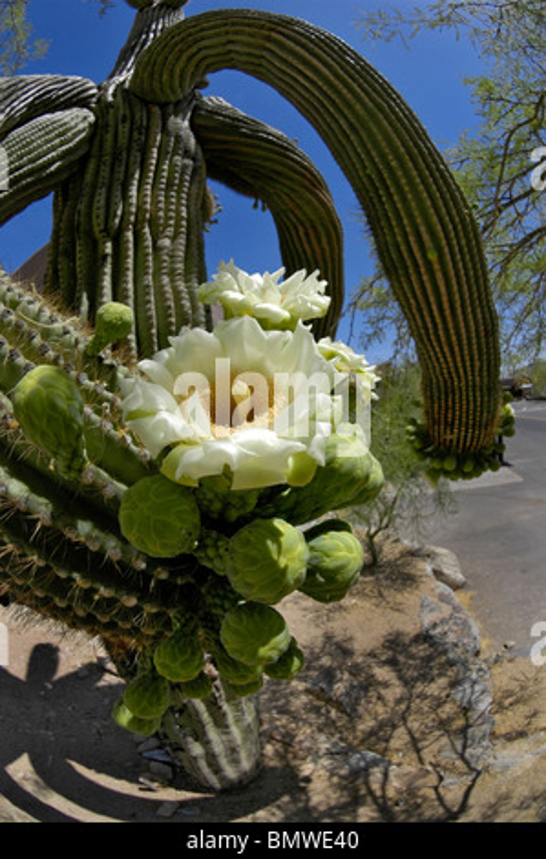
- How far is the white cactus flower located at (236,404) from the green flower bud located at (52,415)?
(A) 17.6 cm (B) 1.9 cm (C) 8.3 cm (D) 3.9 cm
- (C) 8.3 cm
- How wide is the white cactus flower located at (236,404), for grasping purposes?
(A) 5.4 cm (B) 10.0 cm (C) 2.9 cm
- (B) 10.0 cm
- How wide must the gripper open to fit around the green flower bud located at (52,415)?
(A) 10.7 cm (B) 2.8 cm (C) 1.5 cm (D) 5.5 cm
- (B) 2.8 cm
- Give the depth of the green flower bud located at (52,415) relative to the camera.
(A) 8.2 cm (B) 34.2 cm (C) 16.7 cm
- (B) 34.2 cm
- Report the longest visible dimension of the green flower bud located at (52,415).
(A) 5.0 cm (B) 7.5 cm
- (A) 5.0 cm
